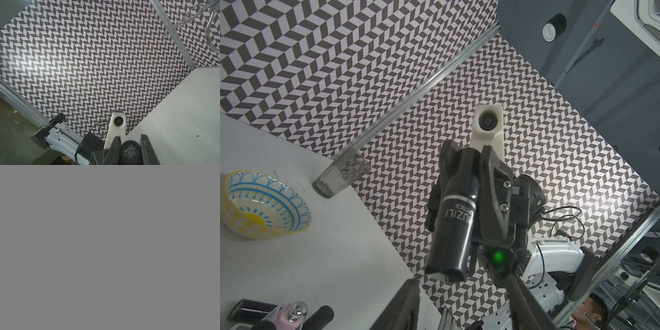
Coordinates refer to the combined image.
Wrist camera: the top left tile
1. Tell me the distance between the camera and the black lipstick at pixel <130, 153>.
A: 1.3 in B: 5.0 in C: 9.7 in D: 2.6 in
D
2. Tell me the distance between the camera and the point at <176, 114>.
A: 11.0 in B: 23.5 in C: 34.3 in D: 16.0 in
D
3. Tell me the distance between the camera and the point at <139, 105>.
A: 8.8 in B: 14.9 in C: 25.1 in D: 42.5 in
C
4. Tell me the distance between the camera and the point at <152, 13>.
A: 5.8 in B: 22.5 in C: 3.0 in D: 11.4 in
B
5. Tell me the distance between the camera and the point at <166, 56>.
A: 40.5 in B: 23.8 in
B
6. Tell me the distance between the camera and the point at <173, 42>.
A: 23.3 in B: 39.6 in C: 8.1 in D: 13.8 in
A
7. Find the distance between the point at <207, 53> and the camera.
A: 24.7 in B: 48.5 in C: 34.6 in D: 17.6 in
D
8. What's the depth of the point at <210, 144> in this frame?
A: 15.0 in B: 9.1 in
B
